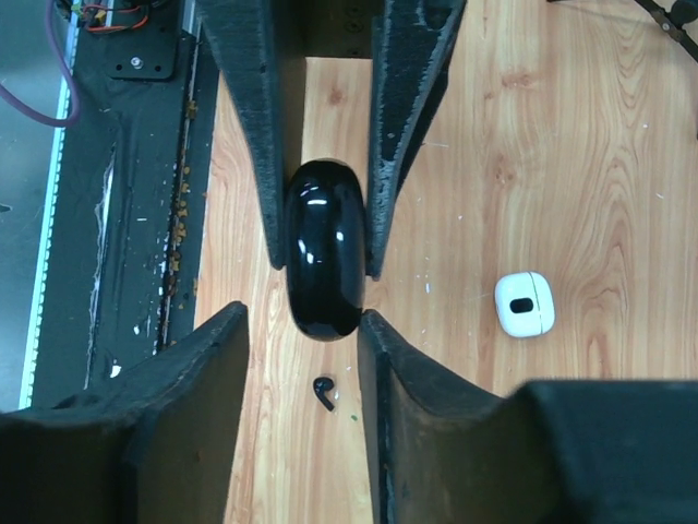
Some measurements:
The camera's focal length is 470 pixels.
measured depth of pixel (184,251): 0.442 m
depth reading for pixel (580,43): 0.442 m
range to pixel (100,277): 0.433 m
range pixel (107,430) to pixel (639,134): 0.497 m
pixel (100,277)–pixel (612,171) distance: 0.482 m
sensor-to-pixel (639,134) distance: 0.433 m
